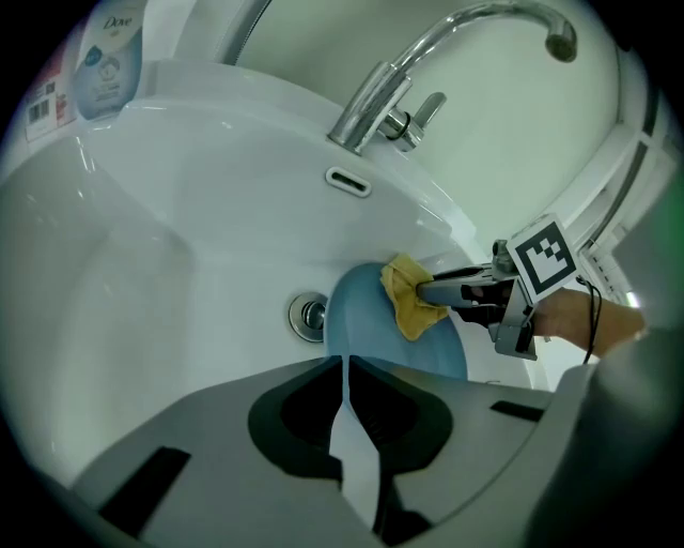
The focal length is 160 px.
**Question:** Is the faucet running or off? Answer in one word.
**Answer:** Off

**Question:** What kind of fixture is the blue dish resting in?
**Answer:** It is resting in a white sink.

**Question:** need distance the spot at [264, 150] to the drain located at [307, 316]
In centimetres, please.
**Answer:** 16.9

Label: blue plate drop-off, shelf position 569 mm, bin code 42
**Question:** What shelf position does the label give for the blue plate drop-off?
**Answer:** The label gives a shelf position of 569 mm.

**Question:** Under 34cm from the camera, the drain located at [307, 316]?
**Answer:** yes

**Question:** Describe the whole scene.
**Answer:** A yellow cloth is held by a gripper against a blue plate in a white sink. A chrome faucet rises at the back, and a Dove bottle stands on the rim at the upper left. Another gripper's jaws fill the bottom of the view, and a hand-held device with a black-and-white square marker is on the right.

